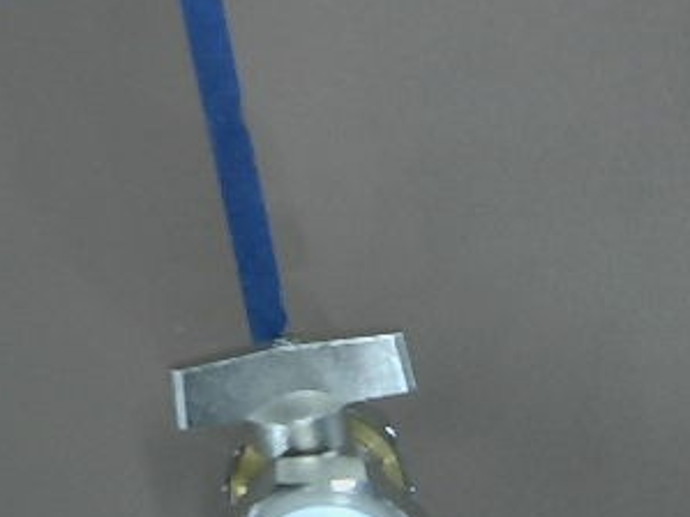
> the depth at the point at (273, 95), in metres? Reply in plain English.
From the viewpoint of this photo, the point at (273, 95) is 0.290 metres away.
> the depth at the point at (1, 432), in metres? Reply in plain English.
From the viewpoint of this photo, the point at (1, 432) is 0.310 metres away.
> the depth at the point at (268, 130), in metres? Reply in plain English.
From the viewpoint of this photo, the point at (268, 130) is 0.292 metres away.
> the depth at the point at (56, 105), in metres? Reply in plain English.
From the viewpoint of this photo, the point at (56, 105) is 0.290 metres away.
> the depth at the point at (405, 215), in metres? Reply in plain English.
From the viewpoint of this photo, the point at (405, 215) is 0.298 metres away.
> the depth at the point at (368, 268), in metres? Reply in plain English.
From the viewpoint of this photo, the point at (368, 268) is 0.302 metres away.
